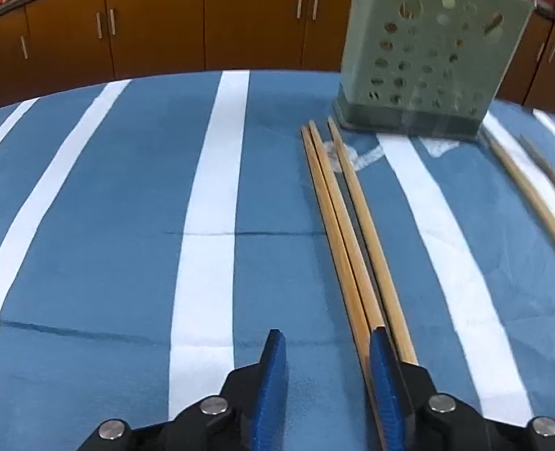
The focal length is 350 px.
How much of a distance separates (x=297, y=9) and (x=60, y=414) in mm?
1362

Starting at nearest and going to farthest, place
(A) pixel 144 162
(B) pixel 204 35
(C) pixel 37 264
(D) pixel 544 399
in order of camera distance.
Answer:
(D) pixel 544 399
(C) pixel 37 264
(A) pixel 144 162
(B) pixel 204 35

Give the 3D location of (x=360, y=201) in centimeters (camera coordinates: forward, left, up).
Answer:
(20.0, -4.8, 1.4)

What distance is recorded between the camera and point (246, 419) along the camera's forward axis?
0.246ft

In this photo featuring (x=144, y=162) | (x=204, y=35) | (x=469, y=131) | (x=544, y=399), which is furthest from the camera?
(x=204, y=35)

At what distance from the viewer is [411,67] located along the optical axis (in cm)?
22.6

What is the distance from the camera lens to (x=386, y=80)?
23.6 centimetres

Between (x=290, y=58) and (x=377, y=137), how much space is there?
3.872 feet

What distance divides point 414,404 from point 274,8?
135.5 centimetres

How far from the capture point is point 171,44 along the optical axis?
3.872 feet

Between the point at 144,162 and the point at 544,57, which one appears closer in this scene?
the point at 144,162

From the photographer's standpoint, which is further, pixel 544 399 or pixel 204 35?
pixel 204 35

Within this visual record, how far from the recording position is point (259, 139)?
0.25 m

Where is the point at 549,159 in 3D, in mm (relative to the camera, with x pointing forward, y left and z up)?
(273, -274, 75)

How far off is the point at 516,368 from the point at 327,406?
9.7 cm

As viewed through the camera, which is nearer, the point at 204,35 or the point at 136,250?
the point at 136,250

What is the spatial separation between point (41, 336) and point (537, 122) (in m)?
0.52

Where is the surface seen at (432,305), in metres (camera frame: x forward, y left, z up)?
(0.156, -0.076, -0.039)

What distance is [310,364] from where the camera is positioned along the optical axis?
0.450 ft

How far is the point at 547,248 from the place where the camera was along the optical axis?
0.608 feet

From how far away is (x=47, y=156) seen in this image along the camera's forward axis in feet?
0.80

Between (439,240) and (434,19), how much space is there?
0.16 m

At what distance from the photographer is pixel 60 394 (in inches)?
4.71
